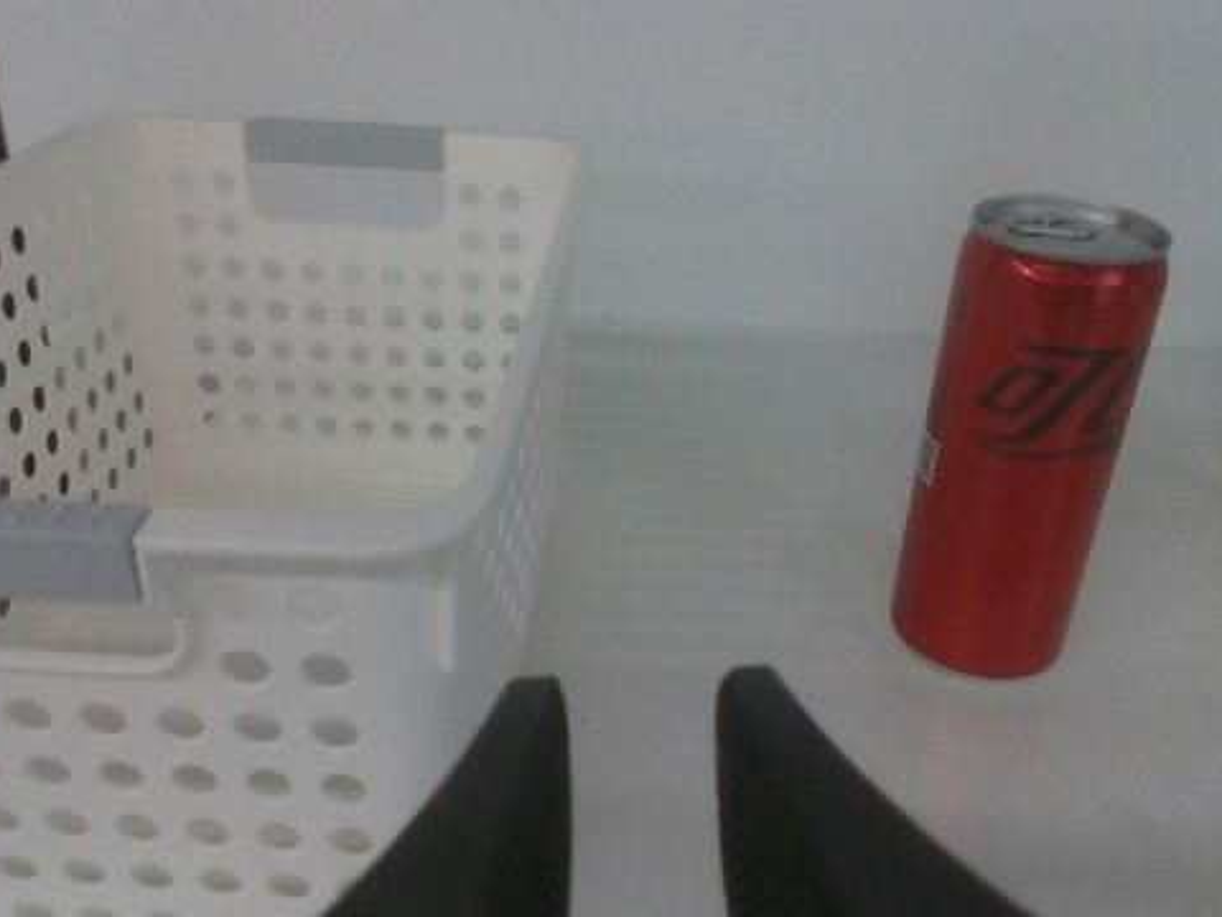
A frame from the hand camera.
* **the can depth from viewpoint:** 32.6 cm
